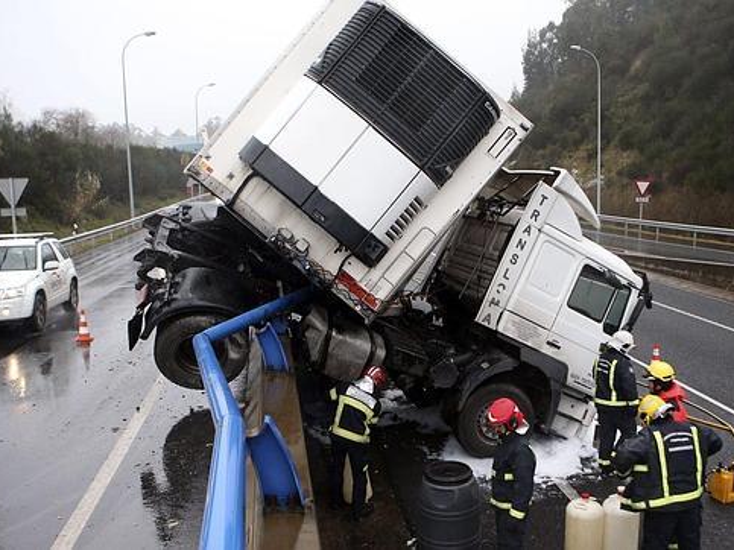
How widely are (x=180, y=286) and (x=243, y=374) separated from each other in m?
2.38

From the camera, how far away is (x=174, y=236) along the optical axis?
30.8 ft

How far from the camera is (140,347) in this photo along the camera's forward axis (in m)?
12.2

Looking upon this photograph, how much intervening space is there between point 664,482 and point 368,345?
3559 mm

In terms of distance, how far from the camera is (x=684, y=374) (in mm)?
11106

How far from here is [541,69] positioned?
251 feet

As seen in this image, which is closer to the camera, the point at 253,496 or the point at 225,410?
the point at 225,410

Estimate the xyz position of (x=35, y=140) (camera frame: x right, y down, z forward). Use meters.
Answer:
(-16.59, -6.74, 36.61)

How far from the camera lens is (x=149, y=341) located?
1267cm

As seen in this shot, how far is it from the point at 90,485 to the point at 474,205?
574cm

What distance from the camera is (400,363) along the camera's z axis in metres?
7.90

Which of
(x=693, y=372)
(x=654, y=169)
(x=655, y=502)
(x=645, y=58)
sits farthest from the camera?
(x=645, y=58)

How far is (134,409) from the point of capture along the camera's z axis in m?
8.95

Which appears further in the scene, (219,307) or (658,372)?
(219,307)

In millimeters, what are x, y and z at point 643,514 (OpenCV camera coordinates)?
(2137, 1849, 5581)

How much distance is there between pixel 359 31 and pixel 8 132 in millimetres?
31619

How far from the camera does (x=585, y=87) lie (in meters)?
53.3

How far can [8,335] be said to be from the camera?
13333 mm

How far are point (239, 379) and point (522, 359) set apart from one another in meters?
4.38

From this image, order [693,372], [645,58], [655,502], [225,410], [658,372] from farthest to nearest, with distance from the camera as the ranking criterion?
1. [645,58]
2. [693,372]
3. [658,372]
4. [655,502]
5. [225,410]

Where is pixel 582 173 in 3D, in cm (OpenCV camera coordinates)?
(1400, -656, 4691)

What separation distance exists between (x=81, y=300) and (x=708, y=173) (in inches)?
1010
